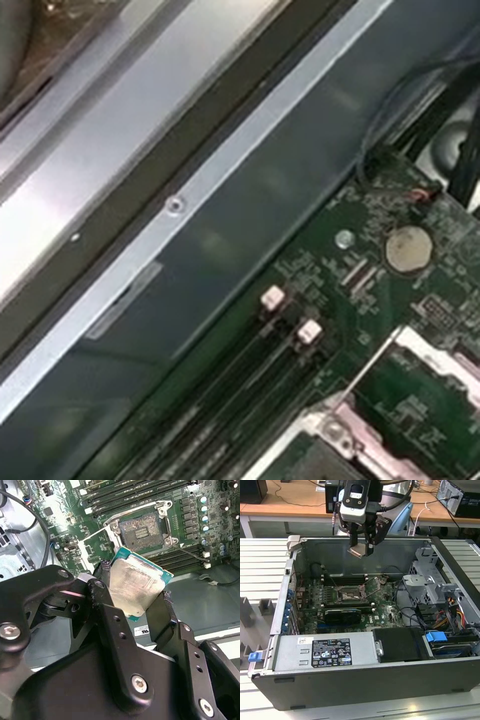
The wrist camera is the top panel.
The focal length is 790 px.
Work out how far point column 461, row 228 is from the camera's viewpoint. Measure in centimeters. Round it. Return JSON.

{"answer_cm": 33}

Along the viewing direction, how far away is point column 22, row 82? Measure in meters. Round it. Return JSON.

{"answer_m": 0.39}

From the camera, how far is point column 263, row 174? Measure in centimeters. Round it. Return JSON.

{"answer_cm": 24}

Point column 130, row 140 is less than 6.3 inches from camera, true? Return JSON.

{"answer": false}

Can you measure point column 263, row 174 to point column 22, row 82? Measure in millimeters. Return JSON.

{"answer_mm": 192}

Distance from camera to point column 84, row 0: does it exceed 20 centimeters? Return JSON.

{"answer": true}

